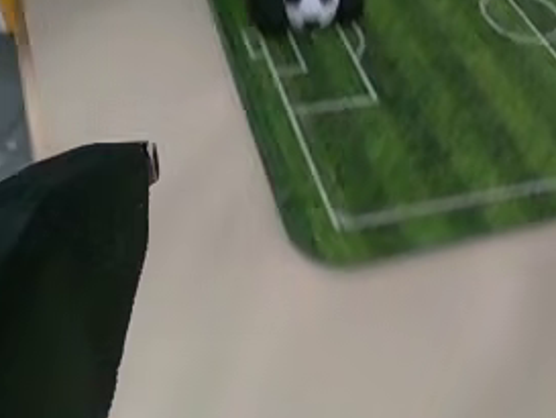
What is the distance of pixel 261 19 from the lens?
0.29m

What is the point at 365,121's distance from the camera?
0.26 m

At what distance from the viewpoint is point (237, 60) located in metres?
0.28

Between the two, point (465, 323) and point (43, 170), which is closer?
point (43, 170)

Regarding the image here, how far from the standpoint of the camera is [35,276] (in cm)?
7.4

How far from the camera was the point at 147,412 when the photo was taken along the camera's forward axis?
0.20m

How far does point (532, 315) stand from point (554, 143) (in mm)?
70

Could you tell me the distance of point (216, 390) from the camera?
0.659ft

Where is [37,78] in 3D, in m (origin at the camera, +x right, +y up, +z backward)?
(-0.080, 0.044, -0.278)

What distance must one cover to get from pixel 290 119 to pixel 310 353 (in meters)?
0.09

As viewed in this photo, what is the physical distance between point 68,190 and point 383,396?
0.13 m

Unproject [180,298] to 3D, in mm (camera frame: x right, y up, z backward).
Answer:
(-25, -23, -219)

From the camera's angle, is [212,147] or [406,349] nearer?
[406,349]

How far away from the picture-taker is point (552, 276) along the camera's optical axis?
0.733 feet

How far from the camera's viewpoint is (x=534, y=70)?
0.28 m

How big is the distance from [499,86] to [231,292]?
0.13 meters

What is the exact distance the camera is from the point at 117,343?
94 mm

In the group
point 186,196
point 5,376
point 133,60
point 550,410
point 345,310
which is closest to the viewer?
point 5,376

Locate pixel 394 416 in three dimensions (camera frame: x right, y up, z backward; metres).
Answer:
(0.028, -0.049, -0.196)

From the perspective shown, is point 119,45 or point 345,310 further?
point 119,45

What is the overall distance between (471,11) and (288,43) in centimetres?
7.8

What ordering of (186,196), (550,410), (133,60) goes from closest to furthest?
(550,410) → (186,196) → (133,60)
